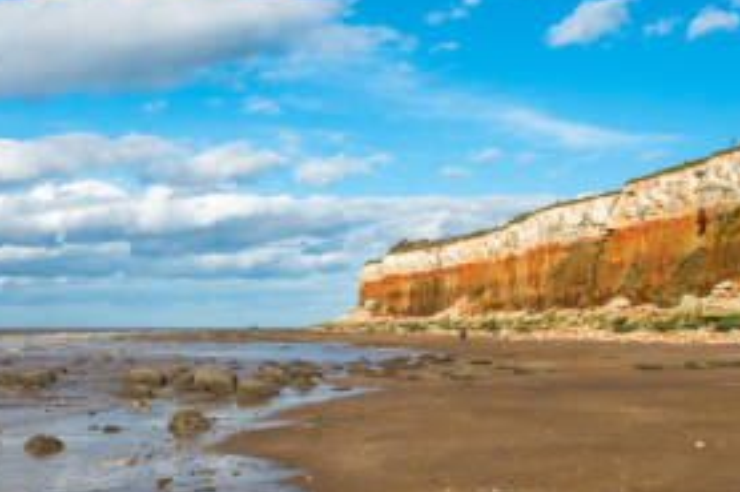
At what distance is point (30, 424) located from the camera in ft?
73.6

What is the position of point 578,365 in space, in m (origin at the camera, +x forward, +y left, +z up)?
(34.08, -8.63, -4.98)

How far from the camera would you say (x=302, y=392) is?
100ft

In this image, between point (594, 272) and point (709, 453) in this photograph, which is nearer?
point (709, 453)

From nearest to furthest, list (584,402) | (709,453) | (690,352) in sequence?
(709,453) → (584,402) → (690,352)

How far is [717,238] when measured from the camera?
60068 millimetres

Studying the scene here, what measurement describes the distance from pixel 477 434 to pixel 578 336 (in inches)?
1612

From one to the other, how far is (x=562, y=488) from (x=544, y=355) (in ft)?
102

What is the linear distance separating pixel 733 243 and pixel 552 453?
1933 inches

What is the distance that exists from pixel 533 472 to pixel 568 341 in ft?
135

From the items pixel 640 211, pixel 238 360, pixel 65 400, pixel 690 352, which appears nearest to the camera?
pixel 65 400

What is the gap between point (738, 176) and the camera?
201 ft

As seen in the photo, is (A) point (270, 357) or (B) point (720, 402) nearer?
(B) point (720, 402)

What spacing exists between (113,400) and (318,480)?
16.6m

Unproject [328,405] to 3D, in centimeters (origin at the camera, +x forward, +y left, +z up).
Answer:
(2489, 124, -485)

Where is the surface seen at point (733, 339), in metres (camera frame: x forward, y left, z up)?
(40.18, -17.69, -4.58)

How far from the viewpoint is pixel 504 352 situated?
160ft

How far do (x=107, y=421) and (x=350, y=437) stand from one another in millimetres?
8085

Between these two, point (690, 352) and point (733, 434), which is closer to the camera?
point (733, 434)

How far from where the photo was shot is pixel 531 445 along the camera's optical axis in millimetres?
15669

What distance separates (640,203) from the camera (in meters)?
69.9

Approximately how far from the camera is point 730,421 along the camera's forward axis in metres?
16.0

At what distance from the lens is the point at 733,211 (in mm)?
60523
